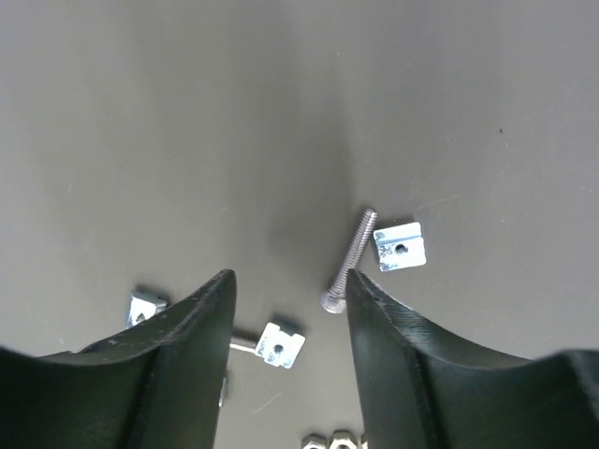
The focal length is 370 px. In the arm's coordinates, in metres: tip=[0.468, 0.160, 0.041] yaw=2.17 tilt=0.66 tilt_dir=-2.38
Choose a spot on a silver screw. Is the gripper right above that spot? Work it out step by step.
Silver screw: at (333, 298)
Spot straight below the gripper: (296, 261)
Error right in the image ~ 0.017 m
Error up in the image ~ -0.018 m
Image right, in the arm's axes = (cos(yaw), sin(yaw)) = (cos(2.17), sin(2.17)) = (-0.564, 0.826)
Image up, in the arm's axes = (-sin(yaw), cos(yaw)) = (-0.826, -0.564)
Move = error right * image right + error up * image up = 0.017 * (-0.564, 0.826) + (-0.018) * (-0.826, -0.564) = (0.005, 0.024) m
Target = tip + move = (0.468, 0.160) + (0.005, 0.024) = (0.473, 0.184) m
Length of the move = sqrt(0.005**2 + 0.024**2) = 0.025 m
Lined up (within 0.02 m)? 0.025 >= 0.02, so no
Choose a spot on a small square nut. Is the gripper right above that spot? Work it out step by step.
Small square nut: at (400, 243)
Spot straight below the gripper: (296, 261)
Error right in the image ~ 0.045 m
Error up in the image ~ 0.012 m
Image right, in the arm's axes = (cos(yaw), sin(yaw)) = (cos(2.17), sin(2.17)) = (-0.564, 0.826)
Image up, in the arm's axes = (-sin(yaw), cos(yaw)) = (-0.826, -0.564)
Move = error right * image right + error up * image up = 0.045 * (-0.564, 0.826) + 0.012 * (-0.826, -0.564) = (-0.035, 0.030) m
Target = tip + move = (0.468, 0.160) + (-0.035, 0.030) = (0.433, 0.190) m
Length of the move = sqrt((-0.035)**2 + 0.030**2) = 0.046 m
Lined up (within 0.02 m)? 0.046 >= 0.02, so no
